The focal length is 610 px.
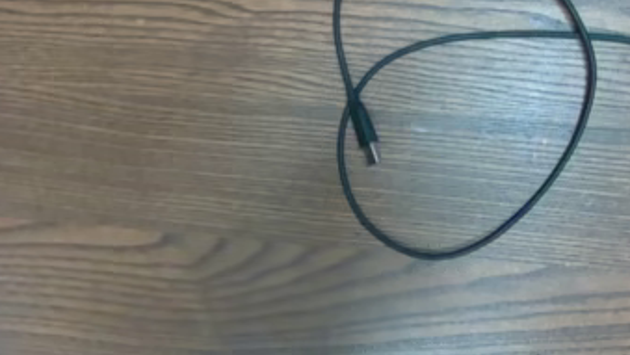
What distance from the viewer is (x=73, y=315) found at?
0.43 meters

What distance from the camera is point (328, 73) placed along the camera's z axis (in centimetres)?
39.2

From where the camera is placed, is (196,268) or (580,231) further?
(196,268)

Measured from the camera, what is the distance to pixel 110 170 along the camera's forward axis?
418 mm

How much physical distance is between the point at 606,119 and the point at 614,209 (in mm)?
56

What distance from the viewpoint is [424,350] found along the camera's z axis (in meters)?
0.39

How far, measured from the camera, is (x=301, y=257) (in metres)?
0.40

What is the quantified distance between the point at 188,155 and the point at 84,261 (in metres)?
0.10

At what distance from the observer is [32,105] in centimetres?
42.4

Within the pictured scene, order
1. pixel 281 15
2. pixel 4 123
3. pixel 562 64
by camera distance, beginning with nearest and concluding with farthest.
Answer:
pixel 562 64 < pixel 281 15 < pixel 4 123

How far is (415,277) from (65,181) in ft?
0.81

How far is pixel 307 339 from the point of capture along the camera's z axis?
0.40m

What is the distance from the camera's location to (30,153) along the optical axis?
16.79 inches

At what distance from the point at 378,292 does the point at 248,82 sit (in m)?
0.16

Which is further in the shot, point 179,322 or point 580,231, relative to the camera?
point 179,322

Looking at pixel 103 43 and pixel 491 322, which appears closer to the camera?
pixel 491 322

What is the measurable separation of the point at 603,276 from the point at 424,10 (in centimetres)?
20.4

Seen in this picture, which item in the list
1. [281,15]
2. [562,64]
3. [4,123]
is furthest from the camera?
[4,123]

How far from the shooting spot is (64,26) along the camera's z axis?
417mm

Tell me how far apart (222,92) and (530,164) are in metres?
0.20

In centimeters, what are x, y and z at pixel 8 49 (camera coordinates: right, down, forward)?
(-20.7, -8.7, 42.5)

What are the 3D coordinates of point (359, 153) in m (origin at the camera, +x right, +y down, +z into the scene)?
(0.030, -0.015, 0.392)

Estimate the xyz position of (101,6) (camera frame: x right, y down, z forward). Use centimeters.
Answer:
(-14.1, -11.3, 41.3)
